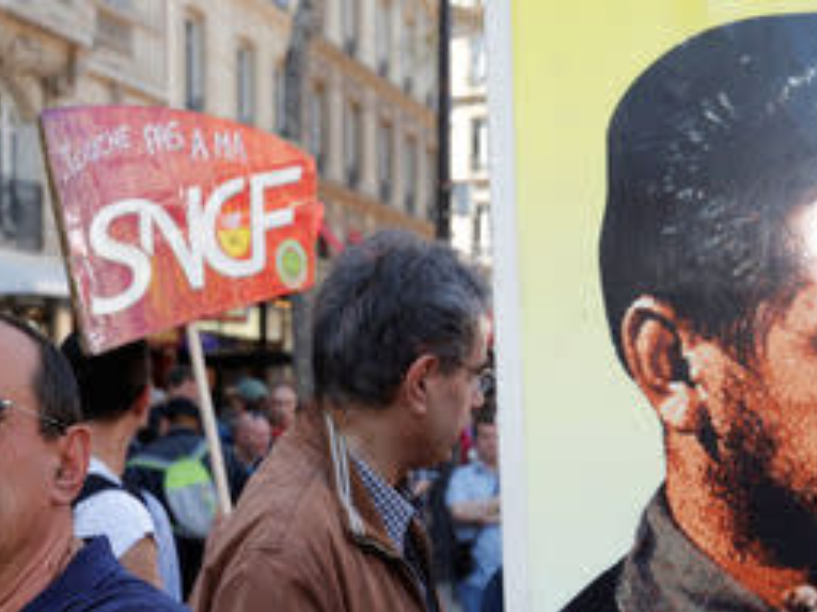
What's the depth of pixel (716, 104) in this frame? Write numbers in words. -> Two hundred ten centimetres.
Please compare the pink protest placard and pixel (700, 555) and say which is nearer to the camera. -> Pixel (700, 555).
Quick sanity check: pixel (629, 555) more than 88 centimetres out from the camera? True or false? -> True.
